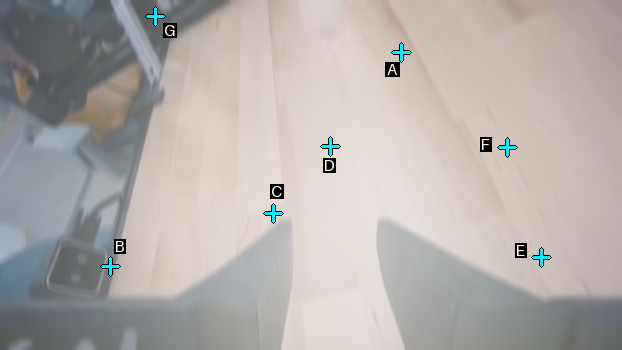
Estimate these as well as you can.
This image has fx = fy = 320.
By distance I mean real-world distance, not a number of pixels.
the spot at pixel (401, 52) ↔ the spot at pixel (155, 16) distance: 43.7 cm
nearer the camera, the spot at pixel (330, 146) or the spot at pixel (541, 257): the spot at pixel (541, 257)
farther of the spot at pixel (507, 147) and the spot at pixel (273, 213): the spot at pixel (273, 213)
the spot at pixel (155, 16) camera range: 51.3 cm
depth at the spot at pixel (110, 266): 30.0 cm
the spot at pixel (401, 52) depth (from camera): 27.6 cm
